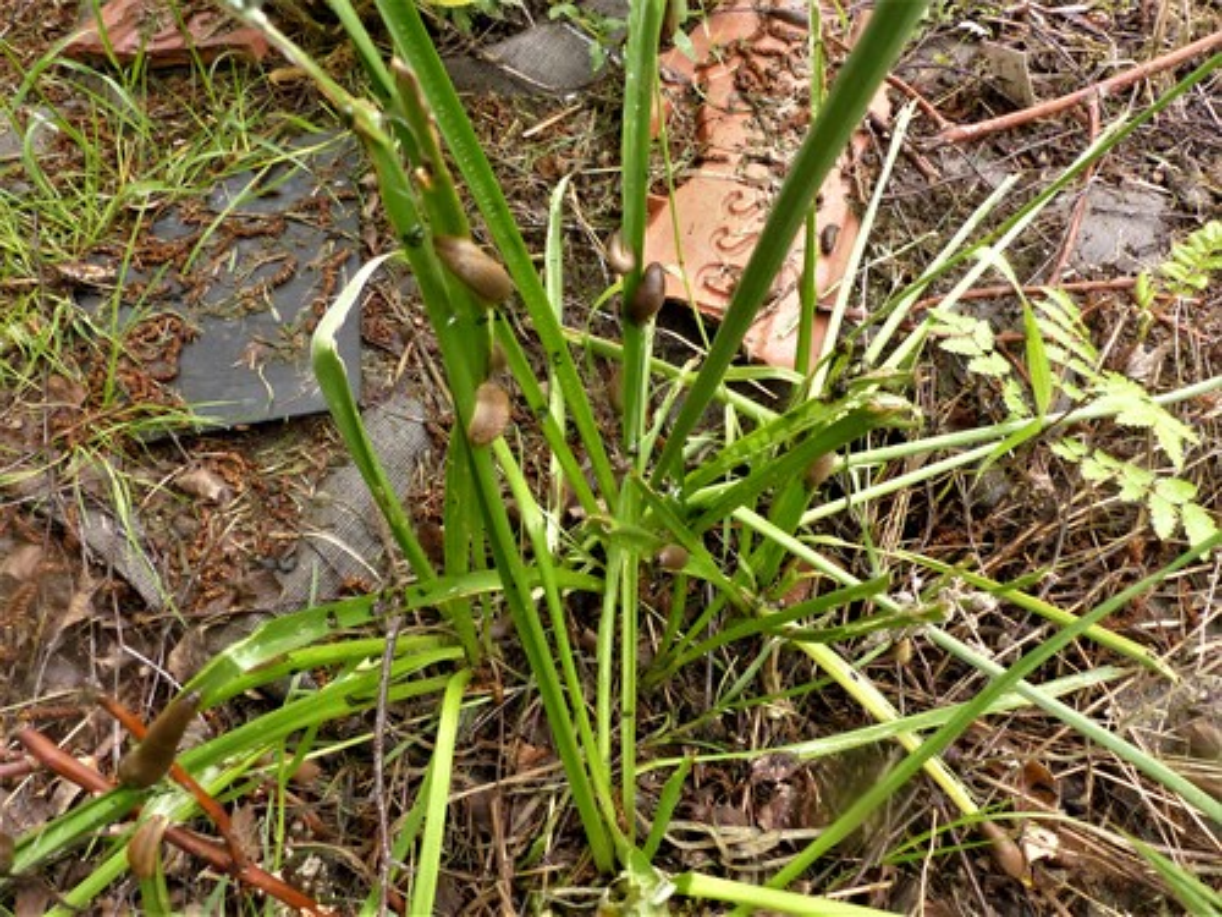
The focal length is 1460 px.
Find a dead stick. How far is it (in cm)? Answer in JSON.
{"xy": [1032, 289], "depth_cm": 125.7}
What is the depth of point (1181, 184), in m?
1.434
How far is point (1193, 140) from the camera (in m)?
1.469
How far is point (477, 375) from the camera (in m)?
0.864
